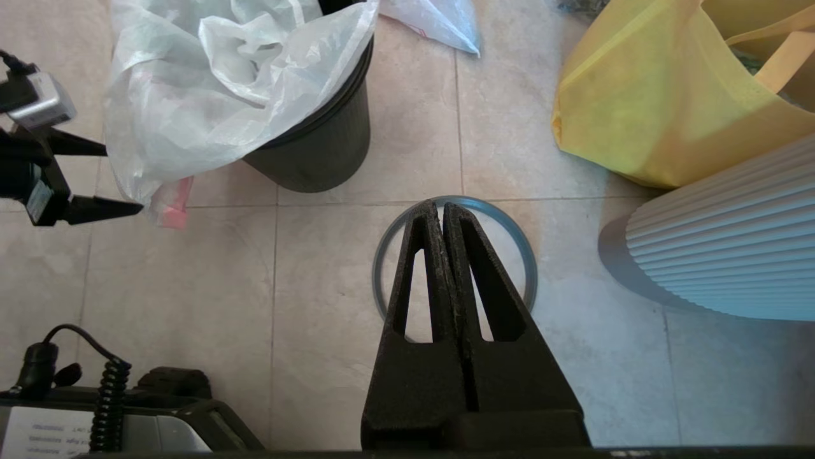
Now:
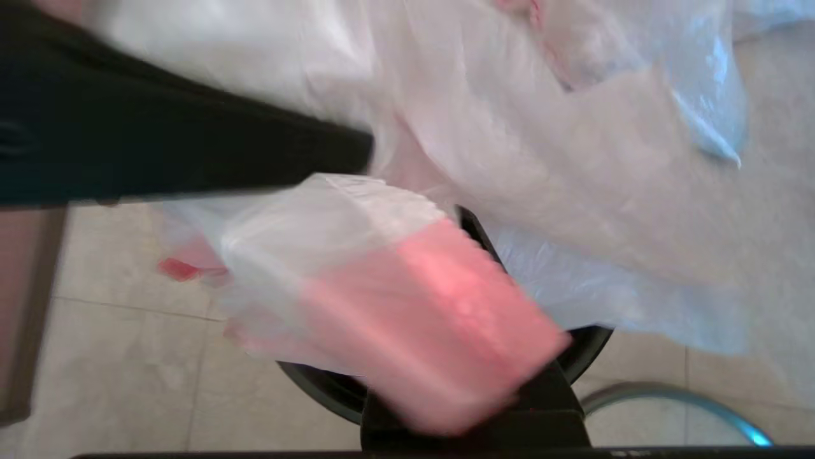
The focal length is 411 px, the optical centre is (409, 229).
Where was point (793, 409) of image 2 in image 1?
[522, 201]
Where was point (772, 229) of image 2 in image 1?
[503, 96]
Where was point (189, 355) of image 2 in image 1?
[77, 242]
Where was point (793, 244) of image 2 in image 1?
[515, 104]
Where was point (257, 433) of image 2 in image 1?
[149, 292]
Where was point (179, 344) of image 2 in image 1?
[66, 234]
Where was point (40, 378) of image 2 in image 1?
out of view
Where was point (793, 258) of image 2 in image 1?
[515, 112]
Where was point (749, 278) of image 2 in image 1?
[493, 127]
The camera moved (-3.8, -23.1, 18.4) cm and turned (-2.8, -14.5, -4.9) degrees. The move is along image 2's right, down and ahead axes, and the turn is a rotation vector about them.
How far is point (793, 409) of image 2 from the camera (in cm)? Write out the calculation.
Match in image 1: (522, 201)
Lens distortion: small
Without the rotation = (522, 201) rotated by (2.8, 14.5, 4.9) degrees = (649, 192)
Disparity in y = 192 - 409 = -217 px
Pixels from centre = 192 - 229 = -37 px
Depth = (focal length * move down - pixels from centre * move ahead) / disparity = (411 * (-23.1) - (-37) * 18.4) / (-217) = (-9494.1 - (-680.8)) / (-217) = -8813.3 / (-217) = 40.6 cm
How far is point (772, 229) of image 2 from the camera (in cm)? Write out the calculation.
Match in image 1: (503, 96)
Lens distortion: small
Without the rotation = (503, 96) rotated by (2.8, 14.5, 4.9) degrees = (639, 73)
Disparity in y = 73 - 229 = -156 px
Pixels from centre = 73 - 229 = -156 px
Depth = (focal length * move down - pixels from centre * move ahead) / disparity = (411 * (-23.1) - (-156) * 18.4) / (-156) = (-9494.1 - (-2870.4)) / (-156) = -6623.7 / (-156) = 42.5 cm
